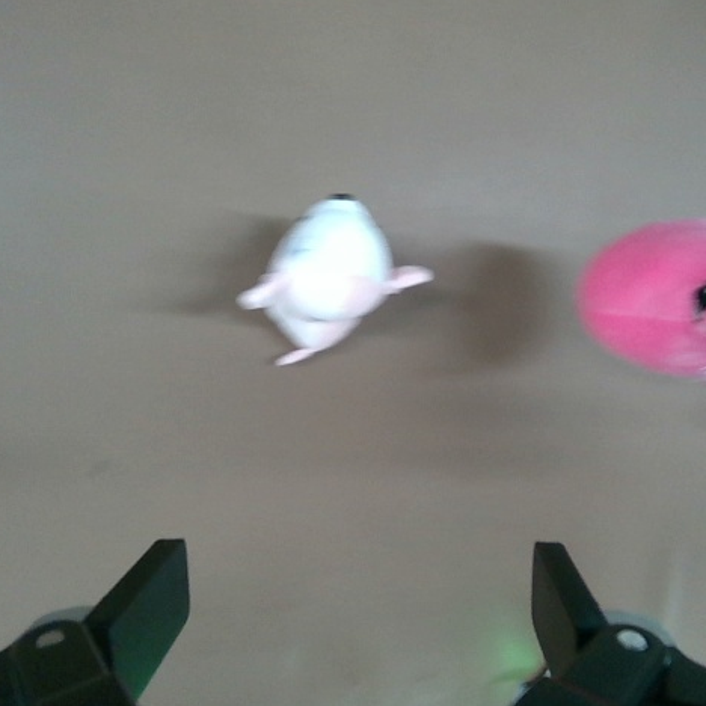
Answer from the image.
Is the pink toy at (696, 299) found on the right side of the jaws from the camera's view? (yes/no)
yes
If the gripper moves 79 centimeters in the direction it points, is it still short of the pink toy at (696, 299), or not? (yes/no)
no
